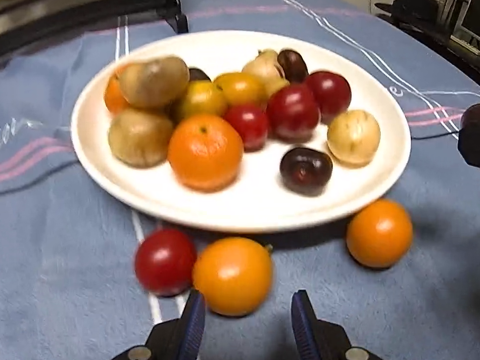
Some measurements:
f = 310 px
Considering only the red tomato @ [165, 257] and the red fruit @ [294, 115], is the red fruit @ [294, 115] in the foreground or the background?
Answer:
the background
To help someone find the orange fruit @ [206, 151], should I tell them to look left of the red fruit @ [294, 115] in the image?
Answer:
yes
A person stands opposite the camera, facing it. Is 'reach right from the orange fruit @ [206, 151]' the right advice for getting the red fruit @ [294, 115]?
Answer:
no
